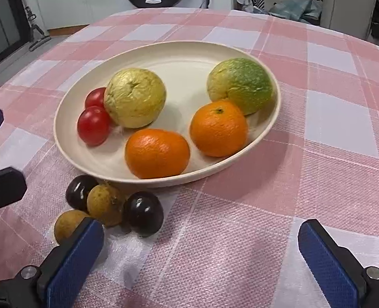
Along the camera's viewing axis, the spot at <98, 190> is 13.5 cm out.
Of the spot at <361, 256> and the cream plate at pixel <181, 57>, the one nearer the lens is the spot at <361, 256>.
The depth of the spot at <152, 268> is 12.7 cm.
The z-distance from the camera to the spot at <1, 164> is 19.7 cm.
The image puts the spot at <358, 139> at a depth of 17.5 cm.
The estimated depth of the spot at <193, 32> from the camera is 35.0 cm.
